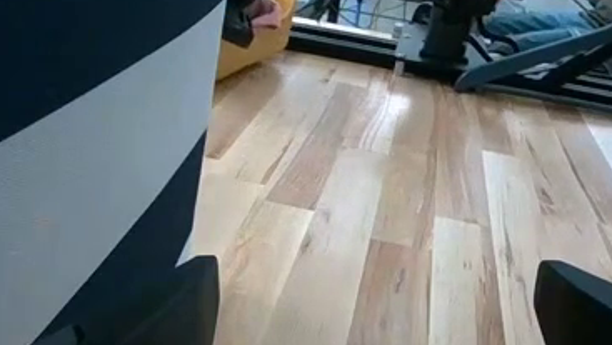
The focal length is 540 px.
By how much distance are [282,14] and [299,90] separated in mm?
110

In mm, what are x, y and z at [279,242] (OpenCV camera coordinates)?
(-18, 48, 369)

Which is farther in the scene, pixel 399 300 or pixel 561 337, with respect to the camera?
pixel 399 300

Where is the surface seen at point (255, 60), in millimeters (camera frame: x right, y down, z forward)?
(-63, -143, 707)

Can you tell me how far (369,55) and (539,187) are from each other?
1.211 ft

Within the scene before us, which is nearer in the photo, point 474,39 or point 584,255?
point 584,255

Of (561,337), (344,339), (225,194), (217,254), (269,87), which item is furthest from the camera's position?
(269,87)

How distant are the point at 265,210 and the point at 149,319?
328mm

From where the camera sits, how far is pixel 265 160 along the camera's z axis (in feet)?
1.568

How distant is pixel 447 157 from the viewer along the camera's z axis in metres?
0.531

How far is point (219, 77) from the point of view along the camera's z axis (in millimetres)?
627

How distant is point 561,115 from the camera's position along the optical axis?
0.699 meters

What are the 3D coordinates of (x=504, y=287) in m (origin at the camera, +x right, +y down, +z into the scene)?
(0.134, 0.077, 0.353)

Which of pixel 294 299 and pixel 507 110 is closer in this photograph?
pixel 294 299

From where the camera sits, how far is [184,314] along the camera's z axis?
8.6 centimetres

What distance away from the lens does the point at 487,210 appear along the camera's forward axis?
445mm

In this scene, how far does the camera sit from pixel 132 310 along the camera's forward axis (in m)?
0.080

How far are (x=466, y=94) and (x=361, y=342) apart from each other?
0.512 m

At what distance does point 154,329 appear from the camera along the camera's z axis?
7.5cm

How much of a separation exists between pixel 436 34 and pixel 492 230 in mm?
397

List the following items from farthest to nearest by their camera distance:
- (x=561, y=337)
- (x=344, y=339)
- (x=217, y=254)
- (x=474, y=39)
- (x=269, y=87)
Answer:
(x=474, y=39), (x=269, y=87), (x=217, y=254), (x=344, y=339), (x=561, y=337)

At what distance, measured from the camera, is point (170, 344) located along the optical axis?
0.265 ft

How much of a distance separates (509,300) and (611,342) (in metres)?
0.281
